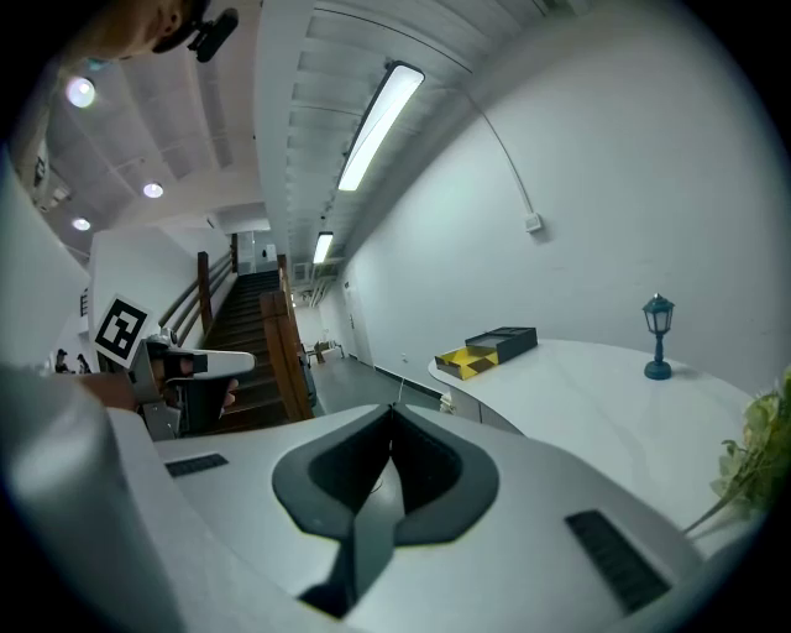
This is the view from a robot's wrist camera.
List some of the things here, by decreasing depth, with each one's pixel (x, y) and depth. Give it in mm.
- fluorescent ceiling light: [325, 239]; 2604 mm
- wooden staircase: [258, 403]; 1425 mm
- black and yellow box: [485, 351]; 711 mm

